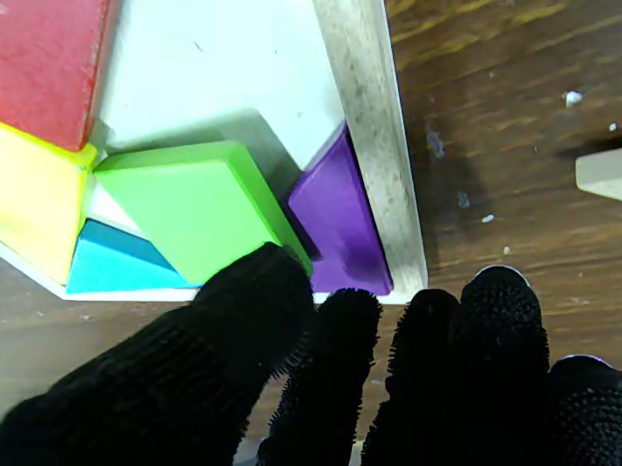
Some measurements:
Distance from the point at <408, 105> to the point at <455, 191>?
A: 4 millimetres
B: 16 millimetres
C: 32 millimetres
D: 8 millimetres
C
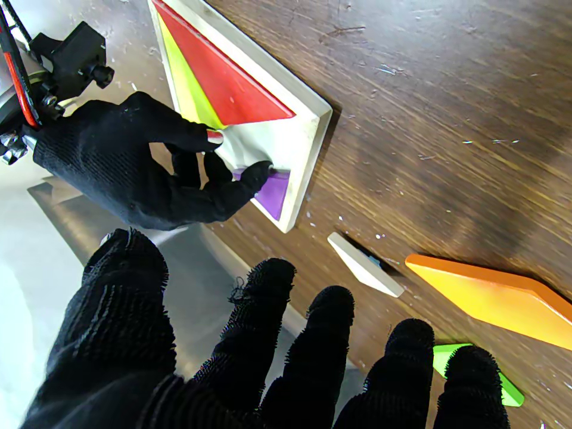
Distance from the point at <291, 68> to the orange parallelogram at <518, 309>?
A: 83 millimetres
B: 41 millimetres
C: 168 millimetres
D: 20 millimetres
C
